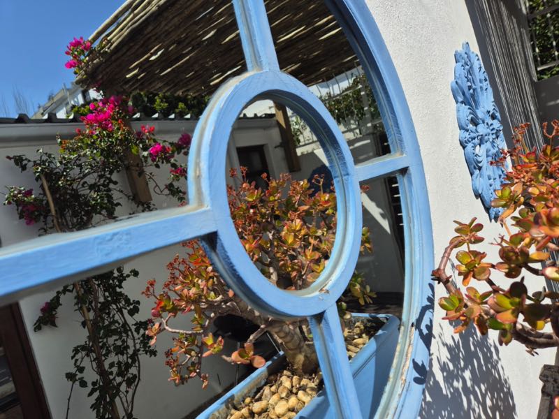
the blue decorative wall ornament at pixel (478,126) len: 58cm
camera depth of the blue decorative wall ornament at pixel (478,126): 151cm
